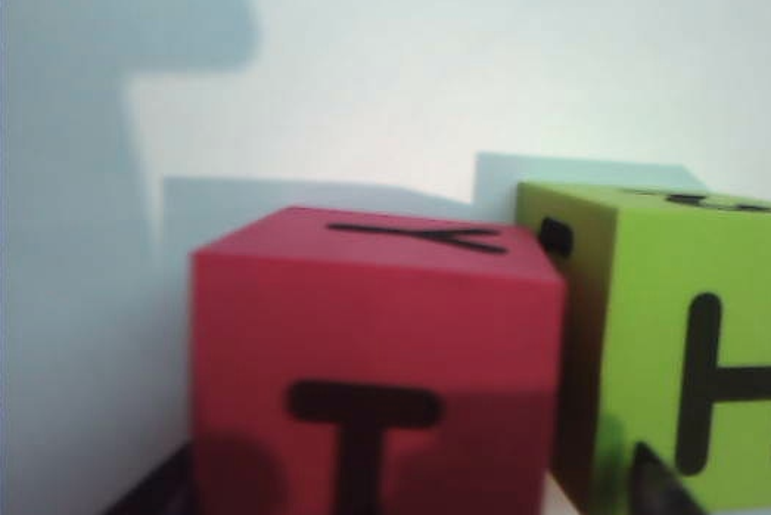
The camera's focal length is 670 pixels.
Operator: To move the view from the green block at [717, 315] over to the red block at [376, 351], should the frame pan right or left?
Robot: Left.
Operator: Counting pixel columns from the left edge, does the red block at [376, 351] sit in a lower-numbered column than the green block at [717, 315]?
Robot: Yes.
